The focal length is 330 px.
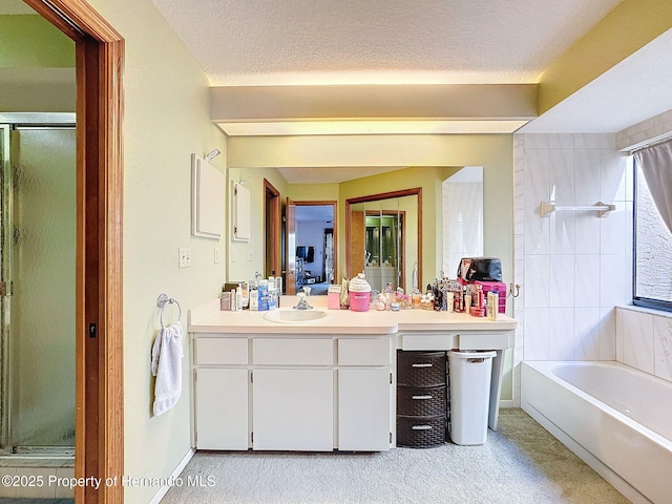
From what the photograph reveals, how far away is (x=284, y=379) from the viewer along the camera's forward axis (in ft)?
6.58

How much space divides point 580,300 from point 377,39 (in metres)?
2.46

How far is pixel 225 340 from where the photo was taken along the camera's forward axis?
2.01 metres

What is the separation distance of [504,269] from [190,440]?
253 cm

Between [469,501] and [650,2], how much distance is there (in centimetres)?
250

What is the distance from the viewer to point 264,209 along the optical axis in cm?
272

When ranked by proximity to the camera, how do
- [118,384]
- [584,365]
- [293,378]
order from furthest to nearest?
[584,365] → [293,378] → [118,384]

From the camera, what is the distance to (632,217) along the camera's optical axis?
263 centimetres

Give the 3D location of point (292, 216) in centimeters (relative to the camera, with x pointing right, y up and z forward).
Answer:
(-36, 29, 272)

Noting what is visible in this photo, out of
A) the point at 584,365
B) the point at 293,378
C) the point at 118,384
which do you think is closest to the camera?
the point at 118,384

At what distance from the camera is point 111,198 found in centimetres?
135

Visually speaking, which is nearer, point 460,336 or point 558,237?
point 460,336

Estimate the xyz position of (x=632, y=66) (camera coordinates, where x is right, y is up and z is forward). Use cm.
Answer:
(150, 94, 168)

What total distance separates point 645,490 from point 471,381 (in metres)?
0.87

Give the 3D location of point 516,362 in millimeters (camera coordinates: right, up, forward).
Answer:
(1442, -887, 2656)

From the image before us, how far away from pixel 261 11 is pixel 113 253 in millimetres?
1369

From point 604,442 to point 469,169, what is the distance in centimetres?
194

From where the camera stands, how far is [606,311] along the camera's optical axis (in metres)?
2.65

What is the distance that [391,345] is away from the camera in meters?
2.02

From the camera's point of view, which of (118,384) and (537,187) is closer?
(118,384)

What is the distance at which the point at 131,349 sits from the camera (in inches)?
58.6

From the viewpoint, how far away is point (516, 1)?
159cm

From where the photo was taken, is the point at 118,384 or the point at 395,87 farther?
the point at 395,87
